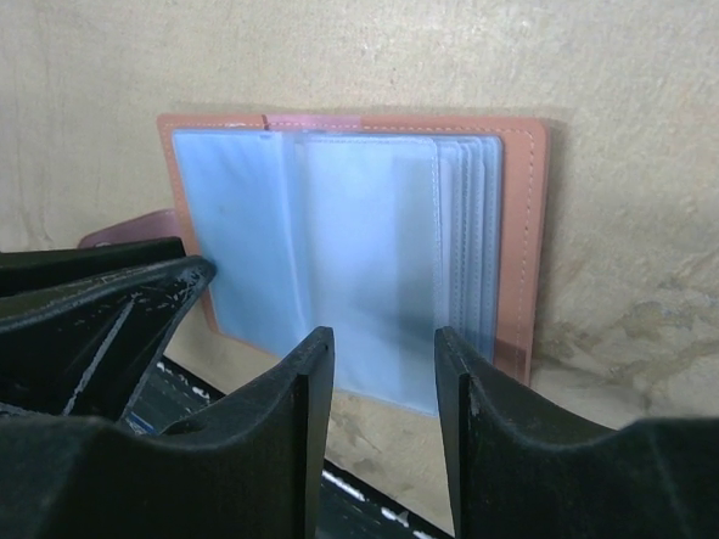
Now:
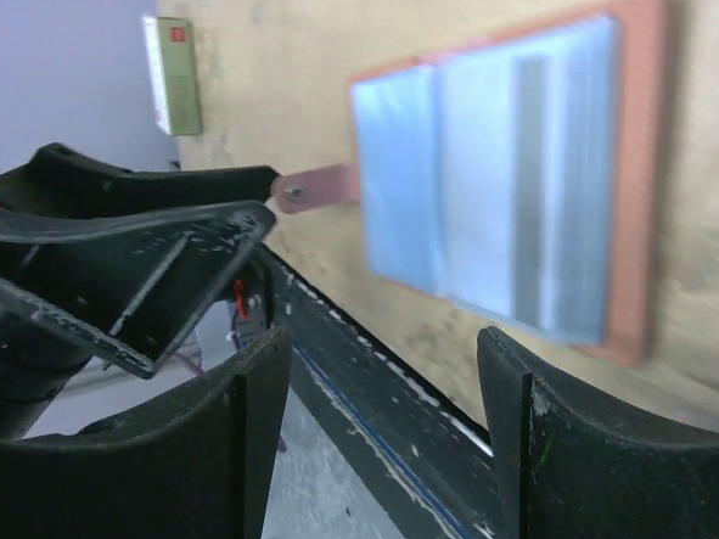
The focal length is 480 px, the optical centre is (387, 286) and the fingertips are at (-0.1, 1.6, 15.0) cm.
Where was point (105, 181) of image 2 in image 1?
out of view
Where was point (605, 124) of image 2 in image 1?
[491, 234]
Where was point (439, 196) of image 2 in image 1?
[303, 265]
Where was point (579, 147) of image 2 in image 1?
[467, 252]
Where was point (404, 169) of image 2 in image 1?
[255, 229]
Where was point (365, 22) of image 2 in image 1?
[172, 44]
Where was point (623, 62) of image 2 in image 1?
[507, 181]
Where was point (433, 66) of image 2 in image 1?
[291, 135]
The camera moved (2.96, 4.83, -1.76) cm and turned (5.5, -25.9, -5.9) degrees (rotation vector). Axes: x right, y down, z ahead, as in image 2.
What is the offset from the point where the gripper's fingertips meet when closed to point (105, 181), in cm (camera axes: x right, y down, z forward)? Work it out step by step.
In image 1: out of view, so can't triangulate
Estimated depth ≈ 24.3 cm
Right of the camera ≈ -14.5 cm
Down from the camera ≈ -5.4 cm
Offset = (right, down, depth) − fingertips = (-14.5, -5.4, 24.3) − (-0.1, 1.6, 15.0) = (-14.4, -7.0, 9.3) cm
Between the fingers? no
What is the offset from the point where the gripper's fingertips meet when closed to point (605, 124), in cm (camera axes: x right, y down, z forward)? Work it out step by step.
In image 1: (491, 234)
Lens distortion: small
With the camera's turn undone = (491, 234) rotated by (-5.5, 25.9, 5.9) degrees = (766, 301)
Shift in y = 301 − 124 = 177 px
Pixels from centre = 301 − 286 = 15 px
Depth = (focal length × move down − pixels from centre × move ahead) ÷ shift = (480 × 4.83 − 15 × (-1.76)) ÷ 177 = (2318.4 − (-26.4)) ÷ 177 = 2344.8 ÷ 177 = 13.2 cm
Right of the camera = (x − centre x) × depth ÷ focal length = (605 − 387) × 13.2 ÷ 480 = 6.0 cm
Down from the camera = (y − centre y) × depth ÷ focal length = (124 − 286) × 13.2 ÷ 480 = -4.5 cm
Offset = (right, down, depth) − fingertips = (6.0, -4.5, 13.2) − (-0.1, 1.6, 15.0) = (6.1, -6.1, -1.8) cm
Between the fingers? no
